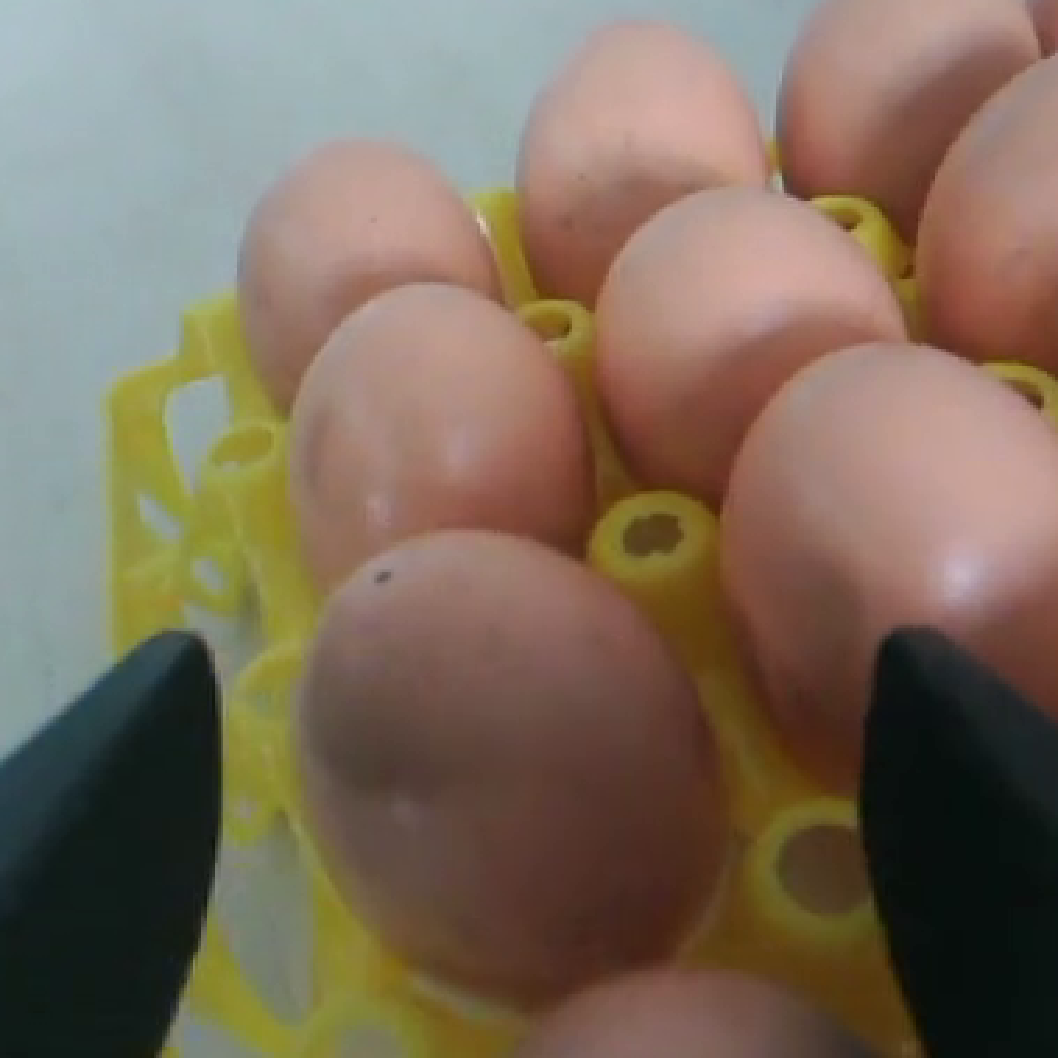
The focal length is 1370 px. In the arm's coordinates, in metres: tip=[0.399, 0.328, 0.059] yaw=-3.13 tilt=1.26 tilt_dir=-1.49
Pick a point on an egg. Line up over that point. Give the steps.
Egg: pixel (509, 763)
Where the gripper would land: (566, 765)
Gap right in the image: about -0.005 m
Gap up in the image: about 0.001 m
Image right, in the arm's axes = (cos(yaw), sin(yaw)) = (cos(-3.13), sin(-3.13)) = (-1.000, -0.012)
Image up, in the arm's axes = (-sin(yaw), cos(yaw)) = (0.012, -1.000)
Move = gap right * image right + gap up * image up = -0.005 * (-1.000, -0.012) + 0.001 * (0.012, -1.000) = (0.005, -0.001) m
New position = tip + move = (0.399, 0.328) + (0.005, -0.001) = (0.404, 0.327) m
Length of the move = sqrt(0.005^2 + (-0.001)^2) = 0.005 m
Lined up to begin with (within 0.02 m)? 0.005 < 0.02, so yes
